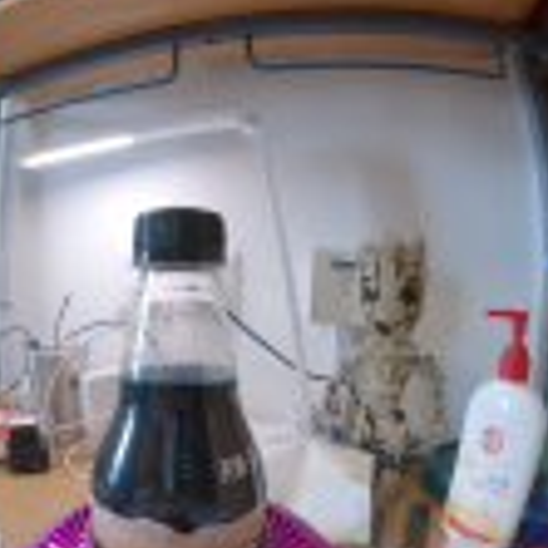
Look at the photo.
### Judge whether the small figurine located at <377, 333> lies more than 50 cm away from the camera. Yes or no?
No.

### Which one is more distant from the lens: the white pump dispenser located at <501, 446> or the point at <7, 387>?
The point at <7, 387>.

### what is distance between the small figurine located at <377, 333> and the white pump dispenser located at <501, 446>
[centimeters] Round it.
About 16 cm.

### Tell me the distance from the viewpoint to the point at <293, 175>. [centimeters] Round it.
About 55 cm.

